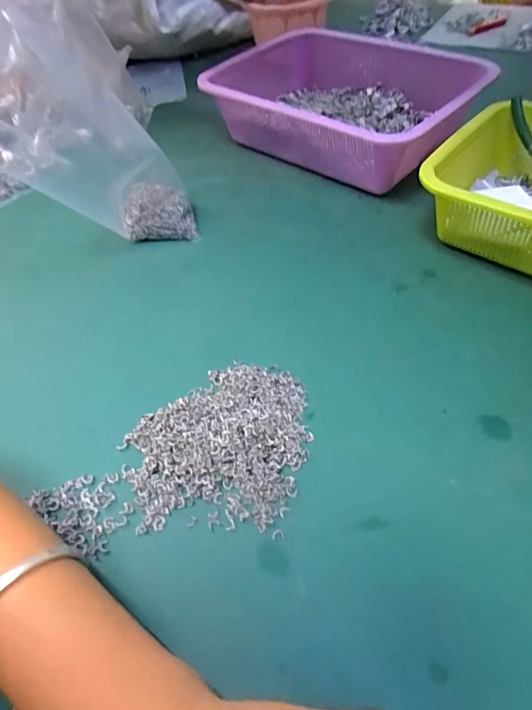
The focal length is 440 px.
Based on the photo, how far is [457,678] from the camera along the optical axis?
213 mm

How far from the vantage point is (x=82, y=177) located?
0.519 metres

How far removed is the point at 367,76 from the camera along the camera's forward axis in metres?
0.547

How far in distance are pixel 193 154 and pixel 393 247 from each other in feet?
0.984

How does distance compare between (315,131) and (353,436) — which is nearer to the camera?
(353,436)

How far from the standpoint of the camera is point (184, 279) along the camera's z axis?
0.432 metres

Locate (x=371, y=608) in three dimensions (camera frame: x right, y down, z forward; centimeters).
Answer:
(5.8, 13.8, 23.6)

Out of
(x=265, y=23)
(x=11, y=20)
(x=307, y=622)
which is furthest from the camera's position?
(x=265, y=23)

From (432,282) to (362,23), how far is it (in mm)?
652

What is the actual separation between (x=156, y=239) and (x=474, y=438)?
0.354 m

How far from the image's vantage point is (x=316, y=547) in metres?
0.257

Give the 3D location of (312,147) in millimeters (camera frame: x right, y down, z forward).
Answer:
(51, -228, 479)

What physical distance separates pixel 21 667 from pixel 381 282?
0.356 m

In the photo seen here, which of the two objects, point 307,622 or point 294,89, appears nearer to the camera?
point 307,622

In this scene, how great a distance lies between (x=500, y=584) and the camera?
23.4cm

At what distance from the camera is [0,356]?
1.306 feet

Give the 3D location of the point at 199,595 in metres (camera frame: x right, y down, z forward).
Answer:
(-0.038, 0.138, 0.250)

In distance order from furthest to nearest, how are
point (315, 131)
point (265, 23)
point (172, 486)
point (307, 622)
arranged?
point (265, 23) → point (315, 131) → point (172, 486) → point (307, 622)

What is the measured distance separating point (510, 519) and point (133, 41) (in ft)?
2.749

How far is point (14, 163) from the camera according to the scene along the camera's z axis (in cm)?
59.0

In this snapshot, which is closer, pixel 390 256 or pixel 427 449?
pixel 427 449

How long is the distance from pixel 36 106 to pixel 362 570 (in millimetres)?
671

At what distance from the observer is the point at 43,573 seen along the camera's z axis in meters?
0.198
